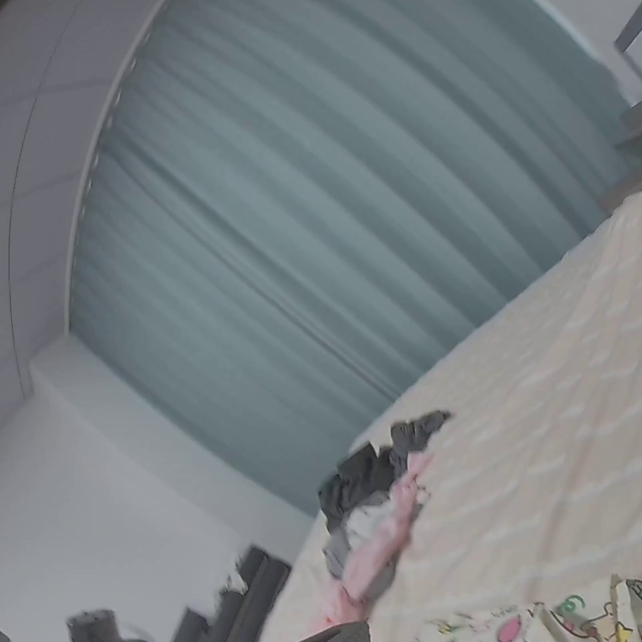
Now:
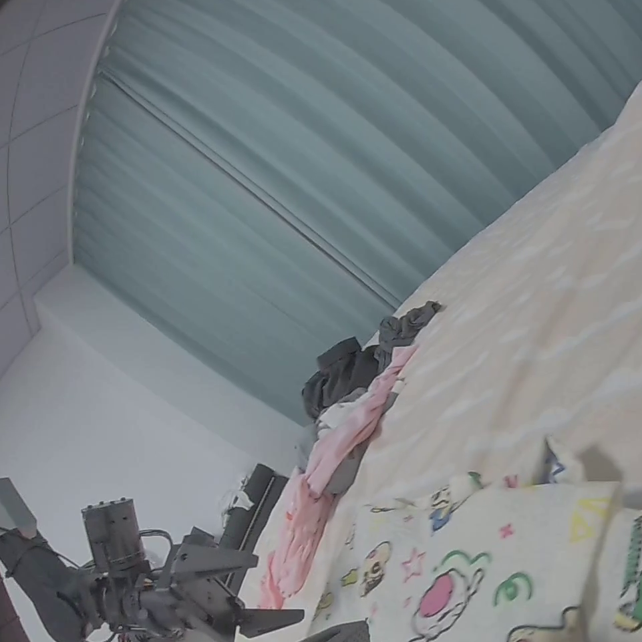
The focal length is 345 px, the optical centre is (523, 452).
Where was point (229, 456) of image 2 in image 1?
[223, 537]
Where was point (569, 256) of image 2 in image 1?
[580, 395]
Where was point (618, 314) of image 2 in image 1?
[633, 469]
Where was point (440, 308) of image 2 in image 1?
[450, 416]
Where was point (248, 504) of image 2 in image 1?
[242, 587]
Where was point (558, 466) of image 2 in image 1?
[610, 602]
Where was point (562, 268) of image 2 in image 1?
[575, 407]
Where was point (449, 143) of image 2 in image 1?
[441, 246]
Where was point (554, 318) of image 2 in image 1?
[578, 462]
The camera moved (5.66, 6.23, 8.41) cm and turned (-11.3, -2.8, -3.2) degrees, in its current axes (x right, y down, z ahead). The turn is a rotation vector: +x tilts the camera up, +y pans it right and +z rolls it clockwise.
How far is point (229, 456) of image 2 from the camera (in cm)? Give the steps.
In image 1: (223, 537)
Lens distortion: too large to triangulate
Depth ≈ 211.7 cm
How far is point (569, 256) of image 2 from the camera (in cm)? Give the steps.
In image 1: (580, 395)
Lens distortion: too large to triangulate
Depth ≈ 37.0 cm
